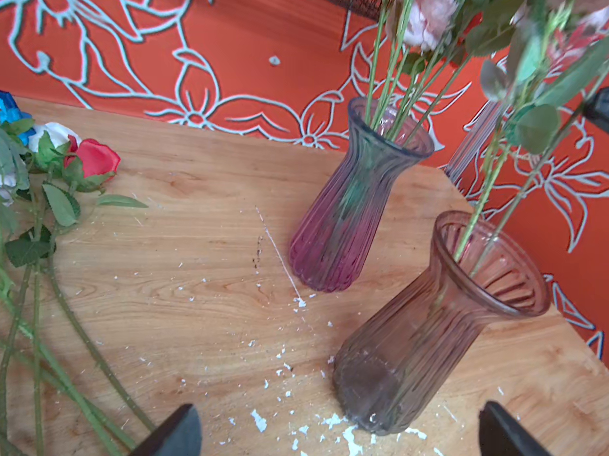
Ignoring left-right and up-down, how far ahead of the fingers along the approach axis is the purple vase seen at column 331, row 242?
About 291 millimeters
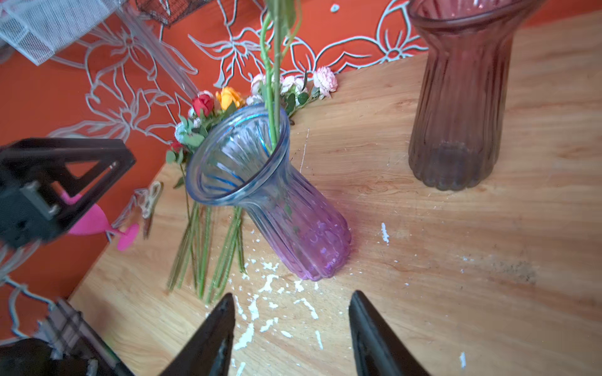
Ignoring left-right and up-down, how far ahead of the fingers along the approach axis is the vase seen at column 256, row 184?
About 67 millimeters
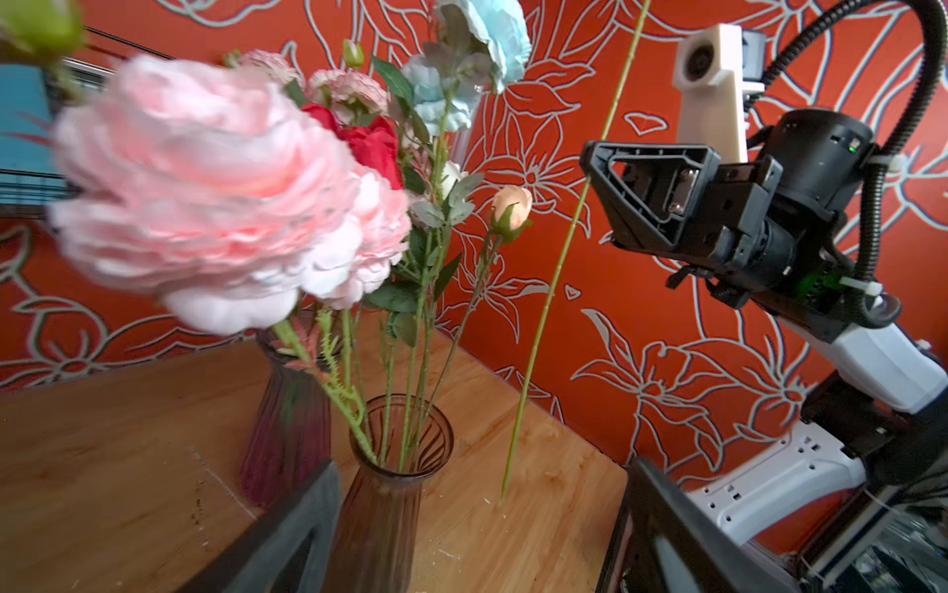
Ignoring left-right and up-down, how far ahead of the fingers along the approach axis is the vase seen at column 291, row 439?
About 215 millimeters
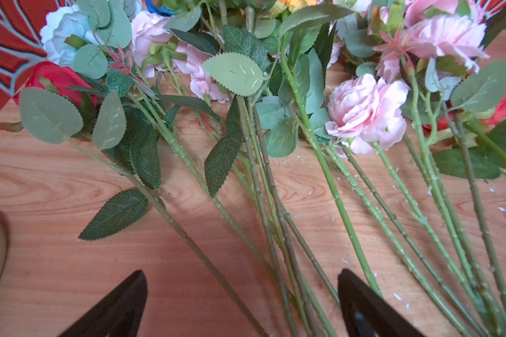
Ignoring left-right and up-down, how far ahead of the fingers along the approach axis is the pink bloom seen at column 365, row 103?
About 106 millimeters
